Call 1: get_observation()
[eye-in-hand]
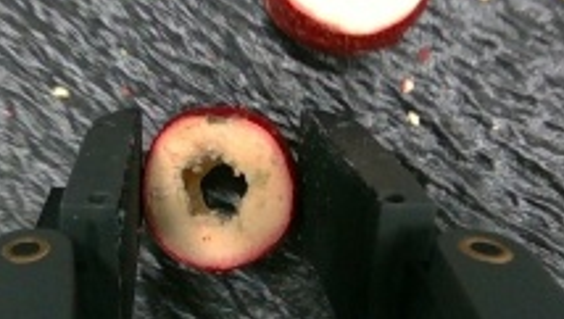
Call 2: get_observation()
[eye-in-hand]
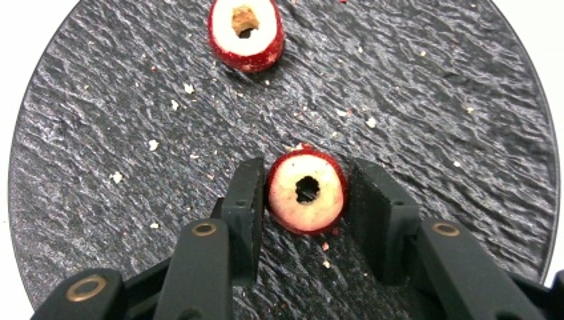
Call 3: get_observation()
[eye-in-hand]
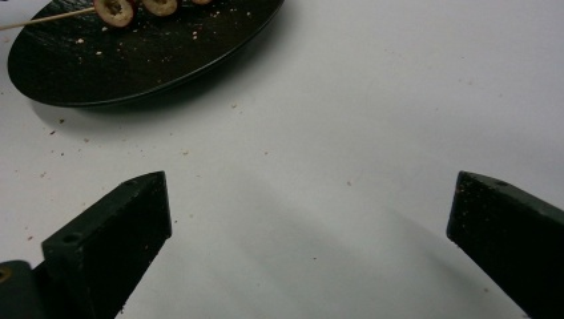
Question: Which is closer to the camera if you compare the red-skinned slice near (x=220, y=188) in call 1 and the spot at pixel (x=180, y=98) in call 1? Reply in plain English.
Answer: That would be the red-skinned slice near (x=220, y=188) in call 1.

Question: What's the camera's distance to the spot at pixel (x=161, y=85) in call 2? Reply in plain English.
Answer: 129 mm or so.

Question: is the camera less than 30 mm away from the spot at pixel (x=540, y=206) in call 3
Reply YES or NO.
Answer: NO

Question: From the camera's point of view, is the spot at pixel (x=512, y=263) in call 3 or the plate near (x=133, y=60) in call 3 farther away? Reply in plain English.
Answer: It would be the plate near (x=133, y=60) in call 3.

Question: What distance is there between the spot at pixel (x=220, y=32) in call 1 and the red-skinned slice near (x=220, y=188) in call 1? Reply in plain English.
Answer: They're about 42 mm apart.

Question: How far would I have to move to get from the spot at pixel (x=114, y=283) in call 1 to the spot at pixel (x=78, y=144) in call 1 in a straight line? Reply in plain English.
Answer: 61 mm or so.

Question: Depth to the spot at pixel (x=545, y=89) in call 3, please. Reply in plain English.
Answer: Close to 141 mm.

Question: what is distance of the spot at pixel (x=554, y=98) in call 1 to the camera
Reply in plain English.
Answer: 117 mm from the camera.

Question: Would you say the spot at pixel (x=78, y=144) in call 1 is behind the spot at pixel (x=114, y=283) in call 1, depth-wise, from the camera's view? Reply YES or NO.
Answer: YES

